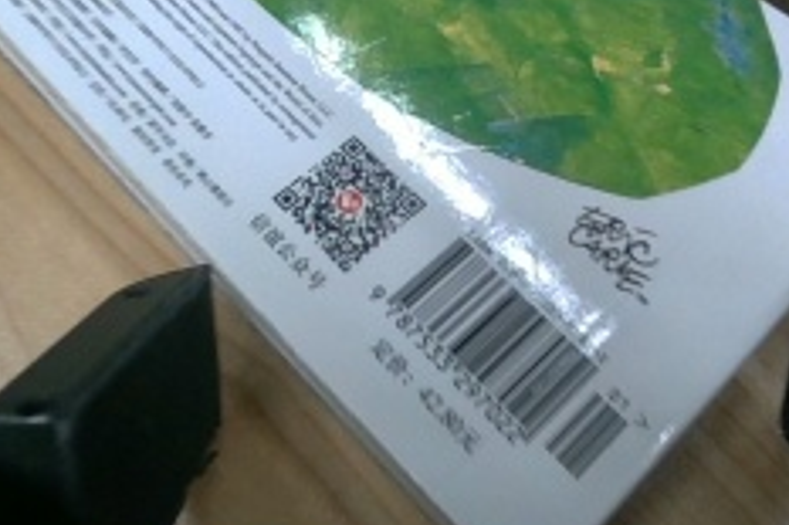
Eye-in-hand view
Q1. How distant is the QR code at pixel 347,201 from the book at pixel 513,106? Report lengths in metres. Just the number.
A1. 0.029

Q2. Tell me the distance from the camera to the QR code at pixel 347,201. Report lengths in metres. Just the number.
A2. 0.101

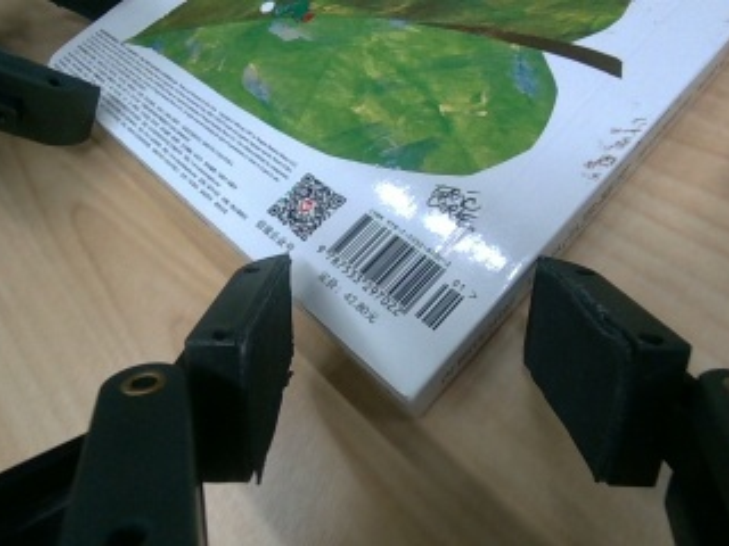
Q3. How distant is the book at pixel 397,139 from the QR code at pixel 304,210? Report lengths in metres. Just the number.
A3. 0.032

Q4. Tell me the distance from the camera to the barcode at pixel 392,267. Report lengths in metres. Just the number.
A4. 0.098

